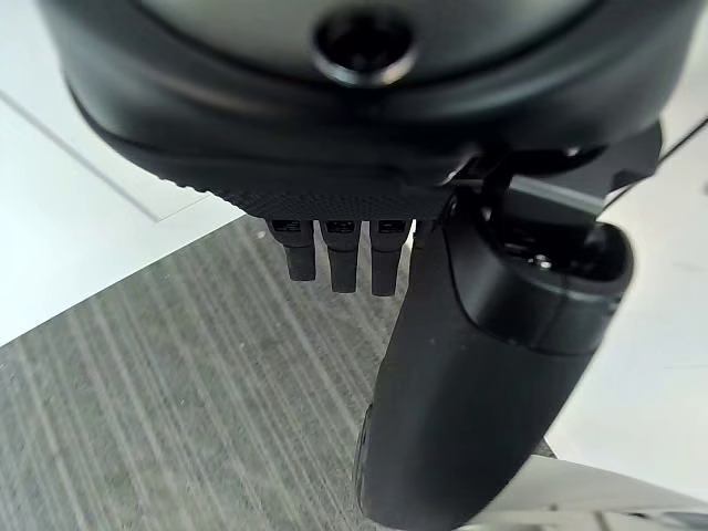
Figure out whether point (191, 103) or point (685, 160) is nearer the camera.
point (191, 103)
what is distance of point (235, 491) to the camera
~0.528 m
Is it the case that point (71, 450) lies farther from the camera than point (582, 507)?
yes
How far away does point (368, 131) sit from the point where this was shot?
~0.051 m
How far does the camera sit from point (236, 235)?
~0.631 m
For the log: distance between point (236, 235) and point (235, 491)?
~0.435 m
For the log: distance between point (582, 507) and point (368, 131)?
~0.135 m
